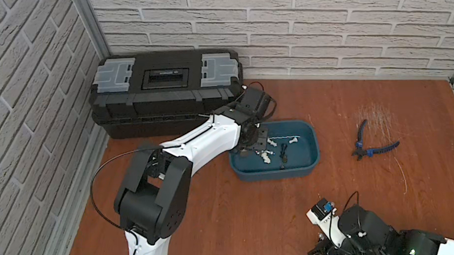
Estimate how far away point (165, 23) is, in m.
1.112
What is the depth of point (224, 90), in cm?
95.6
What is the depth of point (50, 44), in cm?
89.9
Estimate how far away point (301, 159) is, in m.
1.026
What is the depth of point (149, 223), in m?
0.524
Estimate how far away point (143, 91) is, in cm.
95.3
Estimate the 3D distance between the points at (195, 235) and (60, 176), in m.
0.405
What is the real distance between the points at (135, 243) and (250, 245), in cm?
37.4
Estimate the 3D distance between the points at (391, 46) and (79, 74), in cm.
96.7
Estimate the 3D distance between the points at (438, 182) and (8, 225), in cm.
104.9
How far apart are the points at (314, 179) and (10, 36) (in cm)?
79.3
